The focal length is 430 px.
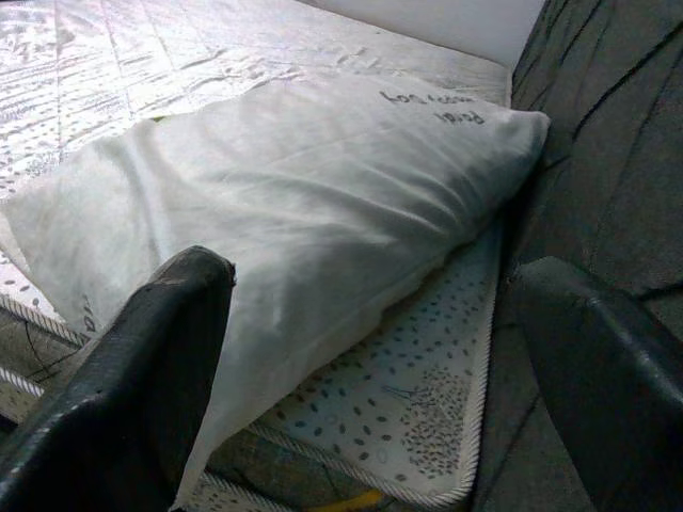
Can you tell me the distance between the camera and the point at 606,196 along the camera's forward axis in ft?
1.087

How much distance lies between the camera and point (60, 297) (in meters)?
0.357

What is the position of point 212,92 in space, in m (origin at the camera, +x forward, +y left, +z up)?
(0.800, 0.235, 0.295)

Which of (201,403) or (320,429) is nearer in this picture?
(201,403)

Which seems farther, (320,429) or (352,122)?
(352,122)

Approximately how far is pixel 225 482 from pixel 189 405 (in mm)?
343

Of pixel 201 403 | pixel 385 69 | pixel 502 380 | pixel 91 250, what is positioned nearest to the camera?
pixel 201 403

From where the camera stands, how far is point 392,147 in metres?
0.405

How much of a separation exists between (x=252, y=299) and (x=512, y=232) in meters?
0.405

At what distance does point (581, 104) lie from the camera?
19.35 inches

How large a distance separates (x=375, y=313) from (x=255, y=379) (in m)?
0.127

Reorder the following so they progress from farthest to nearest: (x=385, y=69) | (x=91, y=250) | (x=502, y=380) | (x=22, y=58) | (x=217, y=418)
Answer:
(x=385, y=69), (x=22, y=58), (x=502, y=380), (x=91, y=250), (x=217, y=418)

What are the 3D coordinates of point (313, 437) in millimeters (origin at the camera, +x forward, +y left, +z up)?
(348, 22, -148)

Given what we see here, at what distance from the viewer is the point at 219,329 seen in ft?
0.299

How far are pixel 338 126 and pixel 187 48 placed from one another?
0.690m

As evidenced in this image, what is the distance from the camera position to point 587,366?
75mm

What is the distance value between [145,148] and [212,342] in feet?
1.051

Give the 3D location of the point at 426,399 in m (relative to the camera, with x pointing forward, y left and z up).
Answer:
(0.397, -0.078, -0.134)

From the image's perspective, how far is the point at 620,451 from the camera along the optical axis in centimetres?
6.7

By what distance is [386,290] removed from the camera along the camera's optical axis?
0.358 m

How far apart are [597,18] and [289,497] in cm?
65.8

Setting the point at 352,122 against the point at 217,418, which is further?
the point at 352,122

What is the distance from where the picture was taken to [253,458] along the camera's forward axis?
13.56 inches
